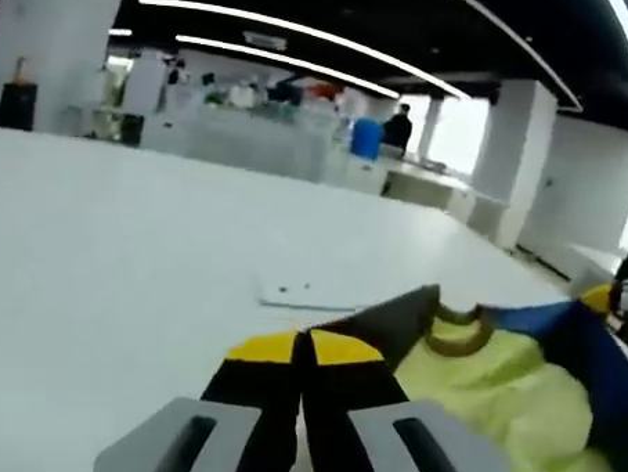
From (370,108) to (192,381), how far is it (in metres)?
6.336

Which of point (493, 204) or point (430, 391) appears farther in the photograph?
point (493, 204)

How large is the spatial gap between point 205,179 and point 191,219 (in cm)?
24.6

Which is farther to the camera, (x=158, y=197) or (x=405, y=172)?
(x=405, y=172)

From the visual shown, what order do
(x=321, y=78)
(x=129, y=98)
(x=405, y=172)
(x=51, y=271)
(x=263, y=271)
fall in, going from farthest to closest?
(x=321, y=78) > (x=405, y=172) > (x=129, y=98) > (x=263, y=271) > (x=51, y=271)

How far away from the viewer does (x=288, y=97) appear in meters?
5.239

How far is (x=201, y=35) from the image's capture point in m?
4.380

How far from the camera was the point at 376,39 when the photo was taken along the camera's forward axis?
4.044 meters

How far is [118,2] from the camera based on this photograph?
1761 millimetres

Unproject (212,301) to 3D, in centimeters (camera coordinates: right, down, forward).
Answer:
(-10.0, 6.6, 27.4)

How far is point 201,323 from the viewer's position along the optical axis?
241 millimetres

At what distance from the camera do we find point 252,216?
0.508 meters

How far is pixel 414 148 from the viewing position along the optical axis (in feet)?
18.691

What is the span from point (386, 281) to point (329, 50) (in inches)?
235.42

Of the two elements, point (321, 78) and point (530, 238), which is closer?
point (530, 238)

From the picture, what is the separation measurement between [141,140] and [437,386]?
2190mm

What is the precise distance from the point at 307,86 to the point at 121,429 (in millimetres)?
5932

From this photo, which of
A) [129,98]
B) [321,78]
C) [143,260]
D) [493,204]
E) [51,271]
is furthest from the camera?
[321,78]

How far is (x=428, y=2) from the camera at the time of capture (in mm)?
2412

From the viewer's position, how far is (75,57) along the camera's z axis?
1.523m

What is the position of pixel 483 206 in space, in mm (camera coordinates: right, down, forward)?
(2293, -341, 3489)

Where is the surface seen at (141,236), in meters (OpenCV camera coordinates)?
(-0.224, 0.004, 0.337)

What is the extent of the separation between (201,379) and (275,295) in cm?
14.1
